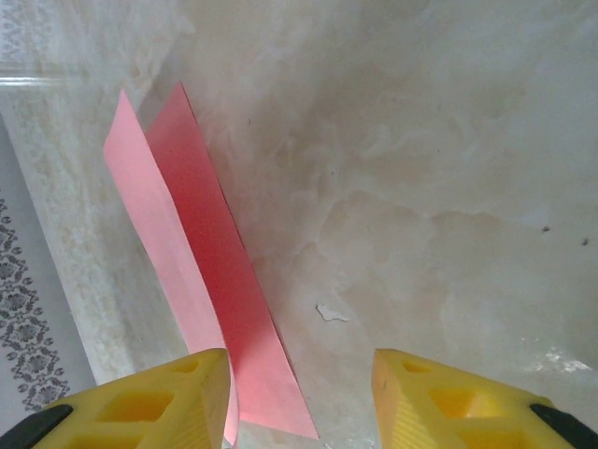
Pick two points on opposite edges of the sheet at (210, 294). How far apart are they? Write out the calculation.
Physical size ≈ 19.9 cm
Opposite edges: (147, 130), (261, 426)
Size in the image = √((261 − 147)² + (426 − 130)²) = 317 px
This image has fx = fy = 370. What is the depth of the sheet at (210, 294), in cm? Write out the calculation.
Depth = focal length × physical size ÷ size in the image = 370 × 19.9 ÷ 317 = 23.2 cm
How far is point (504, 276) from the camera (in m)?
0.098
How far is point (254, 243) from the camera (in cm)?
17.9
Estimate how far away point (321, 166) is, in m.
0.135
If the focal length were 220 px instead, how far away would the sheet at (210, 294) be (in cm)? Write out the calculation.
Depth = focal length × physical size ÷ size in the image = 220 × 19.9 ÷ 317 = 13.8 cm
